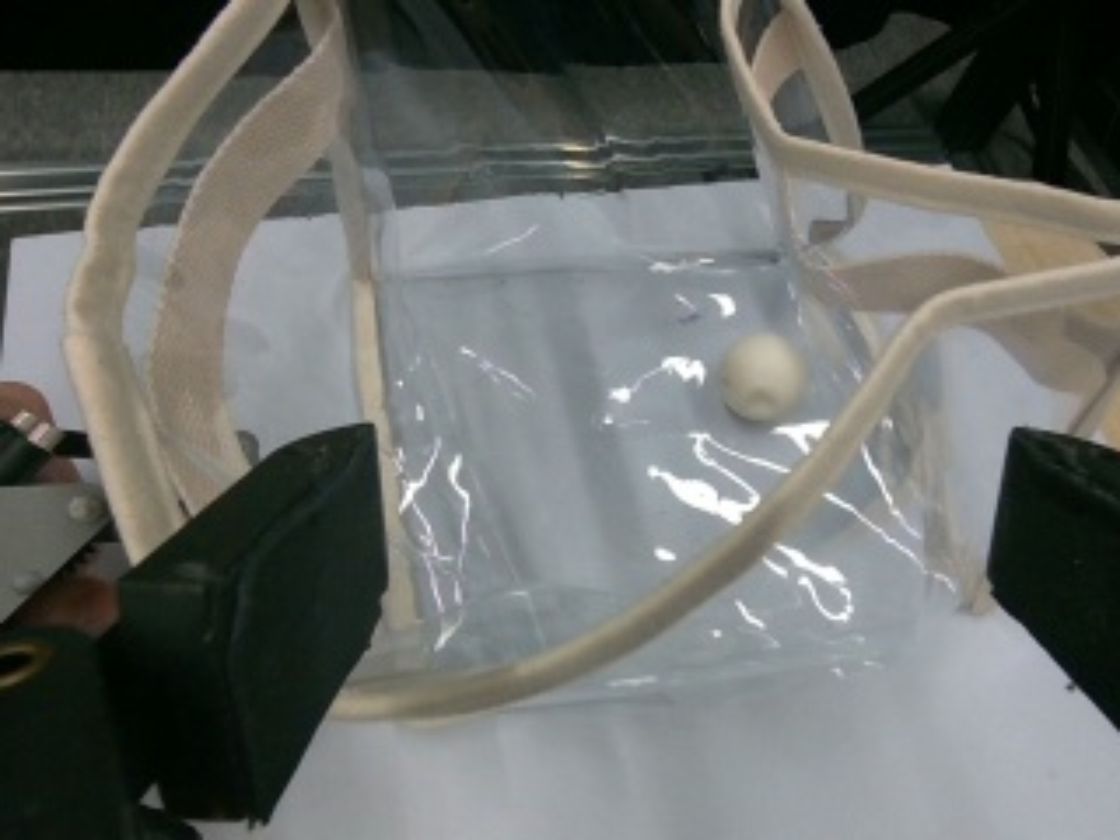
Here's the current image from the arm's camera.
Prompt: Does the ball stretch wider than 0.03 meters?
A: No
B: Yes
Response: B

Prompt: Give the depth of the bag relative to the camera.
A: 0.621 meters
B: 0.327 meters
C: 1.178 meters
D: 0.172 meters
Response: B

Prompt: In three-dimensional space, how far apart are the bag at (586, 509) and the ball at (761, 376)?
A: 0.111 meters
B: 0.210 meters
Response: A

